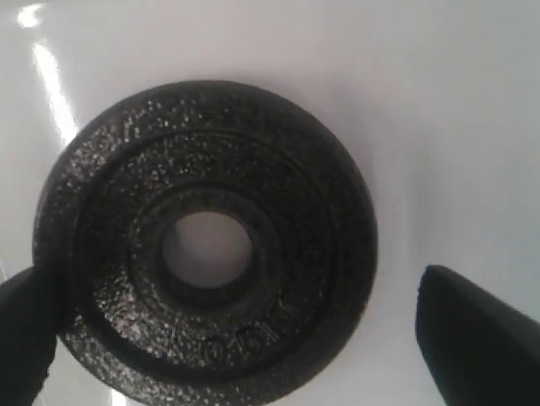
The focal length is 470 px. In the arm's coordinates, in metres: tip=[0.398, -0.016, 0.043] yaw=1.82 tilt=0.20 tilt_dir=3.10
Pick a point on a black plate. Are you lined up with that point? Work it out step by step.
Black plate: at (205, 247)
Where the gripper would land: (230, 258)
Error right in the image ≈ -0.008 m
Error up in the image ≈ 0.003 m
Image right, in the arm's axes = (cos(yaw), sin(yaw)) = (cos(1.82), sin(1.82)) = (-0.247, 0.969)
Image up, in the arm's axes = (-sin(yaw), cos(yaw)) = (-0.969, -0.247)
Move = error right × image right + error up × image up = -0.008 × (-0.247, 0.969) + 0.003 × (-0.969, -0.247) = (-0.001, -0.008) m
Target = tip + move = (0.398, -0.016) + (-0.001, -0.008) = (0.397, -0.024) m
Distance to move = √((-0.001)² + (-0.008)²) = 0.008 m
Lined up (within 0.02 m)? 0.008 < 0.02, so yes
